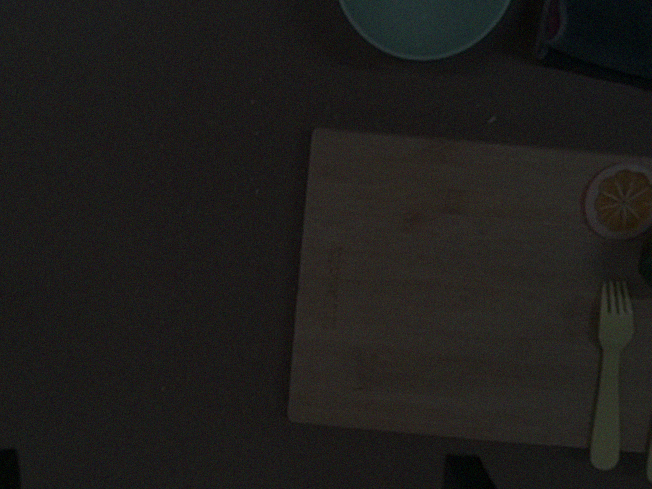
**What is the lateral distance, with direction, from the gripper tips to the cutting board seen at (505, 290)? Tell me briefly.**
Maybe 7.1 in to the right.

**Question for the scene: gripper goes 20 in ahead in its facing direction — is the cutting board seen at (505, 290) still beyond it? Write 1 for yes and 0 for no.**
0

